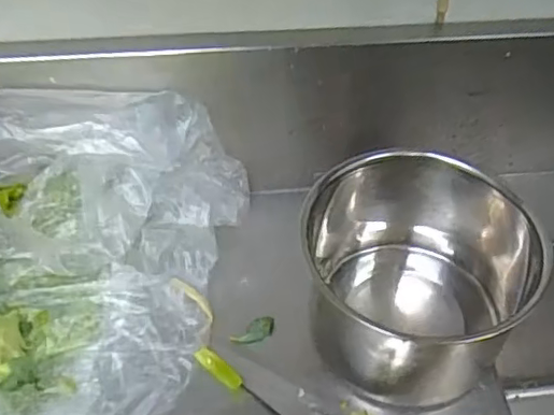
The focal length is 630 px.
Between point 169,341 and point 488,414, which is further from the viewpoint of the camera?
point 169,341

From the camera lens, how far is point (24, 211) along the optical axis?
51.2 centimetres

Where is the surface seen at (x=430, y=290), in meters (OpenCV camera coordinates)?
(0.135, 0.073, 0.543)

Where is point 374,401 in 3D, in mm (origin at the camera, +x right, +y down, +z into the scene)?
(76, 152, 483)

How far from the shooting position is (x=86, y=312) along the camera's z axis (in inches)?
19.92

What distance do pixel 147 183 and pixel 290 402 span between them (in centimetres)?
20.9

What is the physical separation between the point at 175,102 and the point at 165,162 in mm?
51

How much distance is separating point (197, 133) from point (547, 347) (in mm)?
546

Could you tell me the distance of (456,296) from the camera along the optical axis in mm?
535

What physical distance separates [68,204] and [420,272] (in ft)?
0.983

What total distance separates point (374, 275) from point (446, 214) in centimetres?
9.2

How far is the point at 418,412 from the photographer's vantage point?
0.475 meters

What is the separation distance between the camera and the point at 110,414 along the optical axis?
468mm

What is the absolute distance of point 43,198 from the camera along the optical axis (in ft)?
1.679

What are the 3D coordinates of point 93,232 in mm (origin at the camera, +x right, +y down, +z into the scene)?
(-144, 20, 502)

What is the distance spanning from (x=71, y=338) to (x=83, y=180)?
0.123 metres

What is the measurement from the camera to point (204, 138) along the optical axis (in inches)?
21.50

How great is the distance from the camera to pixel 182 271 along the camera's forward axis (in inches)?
21.32

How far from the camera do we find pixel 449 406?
476 millimetres
